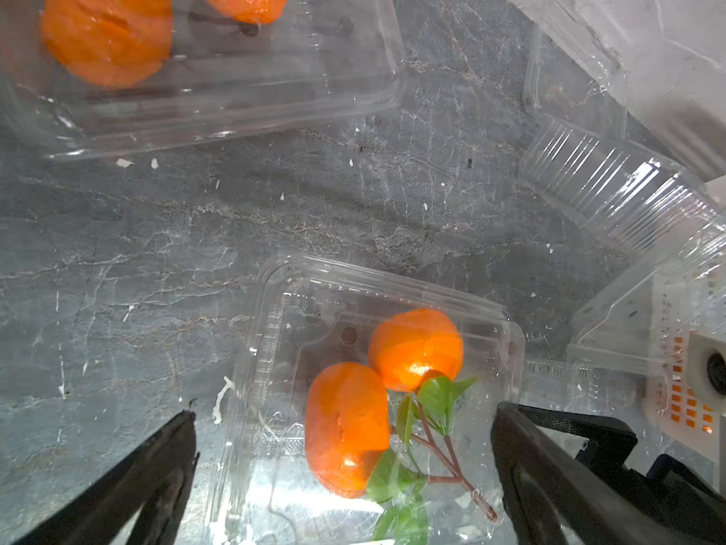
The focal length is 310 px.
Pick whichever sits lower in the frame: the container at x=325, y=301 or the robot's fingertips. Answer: In the frame, the robot's fingertips appear lower than the container at x=325, y=301.
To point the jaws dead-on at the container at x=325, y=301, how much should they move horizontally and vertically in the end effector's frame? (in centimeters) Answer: You'd move 1.4 centimeters to the left and 3.0 centimeters down.
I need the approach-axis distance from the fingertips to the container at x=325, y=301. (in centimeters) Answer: It's 11.3 centimeters.
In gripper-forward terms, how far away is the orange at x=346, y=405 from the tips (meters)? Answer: The orange at x=346, y=405: 0.051 meters.
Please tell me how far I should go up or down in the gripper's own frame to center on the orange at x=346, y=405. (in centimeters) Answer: In the end effector's frame, the vertical correction needed to align with the orange at x=346, y=405 is 5.0 centimeters down.
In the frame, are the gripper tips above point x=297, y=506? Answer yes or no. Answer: Yes.
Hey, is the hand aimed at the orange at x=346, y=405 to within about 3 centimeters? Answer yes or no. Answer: no
